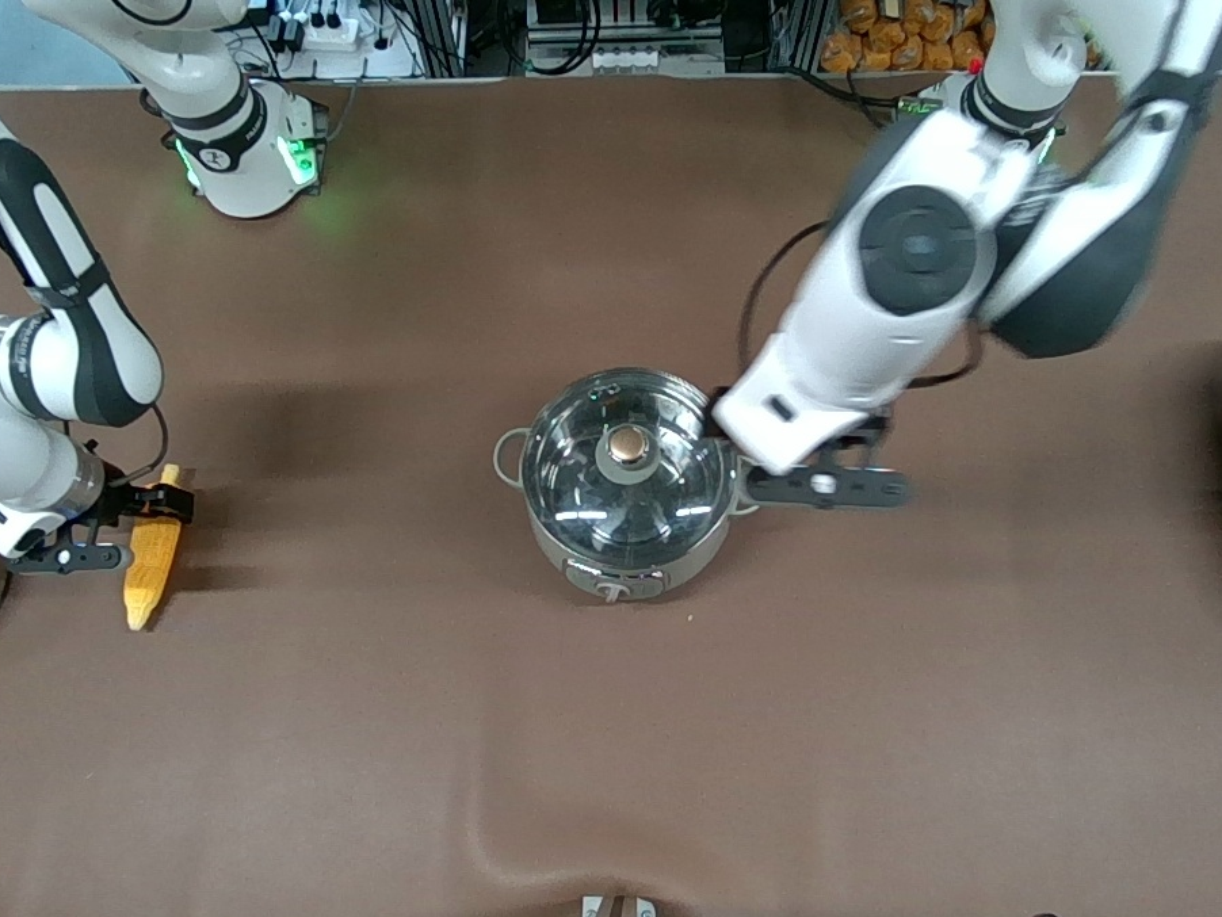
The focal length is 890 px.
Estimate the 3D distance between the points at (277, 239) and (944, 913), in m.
1.195
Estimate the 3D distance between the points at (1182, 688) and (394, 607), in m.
0.927
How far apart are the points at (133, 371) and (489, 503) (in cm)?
44.3
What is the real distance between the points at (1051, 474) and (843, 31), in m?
1.427
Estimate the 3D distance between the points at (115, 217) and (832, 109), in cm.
105.7
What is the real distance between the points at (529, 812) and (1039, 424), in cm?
79.5
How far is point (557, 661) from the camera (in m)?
1.056
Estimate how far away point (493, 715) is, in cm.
102.9
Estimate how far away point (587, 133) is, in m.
1.316
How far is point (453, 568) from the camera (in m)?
1.106
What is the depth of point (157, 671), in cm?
106.1
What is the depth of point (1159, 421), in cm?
114.8
